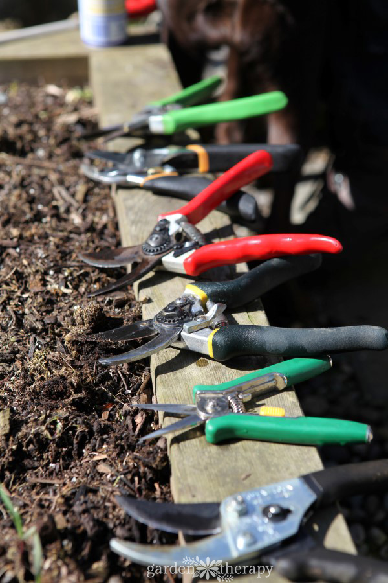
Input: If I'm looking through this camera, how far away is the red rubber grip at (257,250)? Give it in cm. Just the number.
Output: 73.4
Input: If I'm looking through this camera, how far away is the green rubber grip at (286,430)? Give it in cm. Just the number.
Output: 61.4
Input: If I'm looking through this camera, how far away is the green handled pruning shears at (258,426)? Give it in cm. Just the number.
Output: 61.4
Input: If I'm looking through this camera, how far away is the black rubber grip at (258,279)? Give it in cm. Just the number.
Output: 72.6
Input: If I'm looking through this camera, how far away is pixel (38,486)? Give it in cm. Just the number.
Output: 64.1
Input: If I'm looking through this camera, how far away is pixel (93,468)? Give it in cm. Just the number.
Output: 64.9
